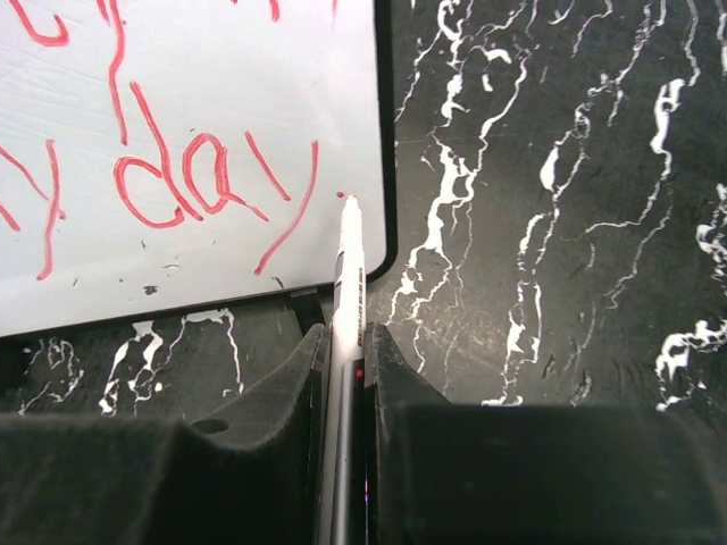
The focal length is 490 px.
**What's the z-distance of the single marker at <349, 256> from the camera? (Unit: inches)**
The camera is separated from the single marker at <349, 256> by 6.4 inches.

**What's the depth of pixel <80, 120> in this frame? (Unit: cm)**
From the lens, pixel <80, 120> is about 17.1 centimetres away.

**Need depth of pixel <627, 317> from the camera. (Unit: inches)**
Measured from the camera, pixel <627, 317> is 10.7 inches away.

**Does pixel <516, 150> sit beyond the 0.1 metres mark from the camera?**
Yes.

